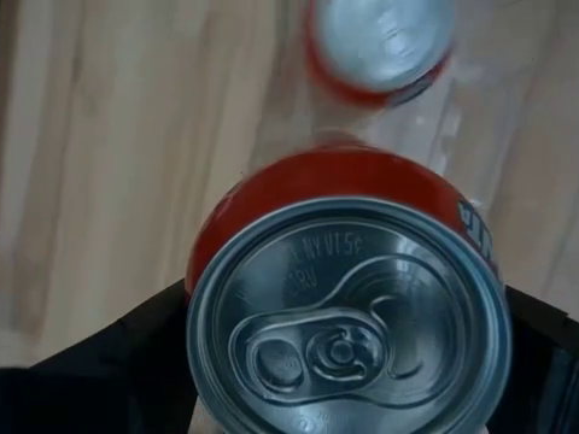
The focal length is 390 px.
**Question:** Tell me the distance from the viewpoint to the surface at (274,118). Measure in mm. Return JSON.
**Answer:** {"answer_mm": 287}

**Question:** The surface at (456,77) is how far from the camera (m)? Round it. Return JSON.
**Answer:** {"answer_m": 0.28}

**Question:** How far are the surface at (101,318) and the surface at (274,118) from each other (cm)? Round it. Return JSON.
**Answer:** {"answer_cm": 21}

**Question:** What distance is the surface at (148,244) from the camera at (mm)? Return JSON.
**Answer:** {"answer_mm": 305}

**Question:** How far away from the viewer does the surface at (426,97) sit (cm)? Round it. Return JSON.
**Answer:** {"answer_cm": 28}

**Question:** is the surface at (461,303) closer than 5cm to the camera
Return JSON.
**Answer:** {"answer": false}

